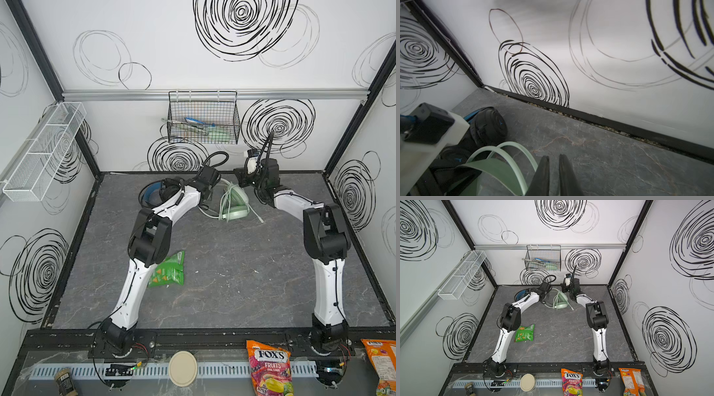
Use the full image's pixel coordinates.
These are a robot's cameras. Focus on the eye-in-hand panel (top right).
Gripper needs to go left or right to reach the black headphones at (489, 123)? left
Determine the axial distance between the fingertips and the black headphones at (489, 123). around 14.8 centimeters
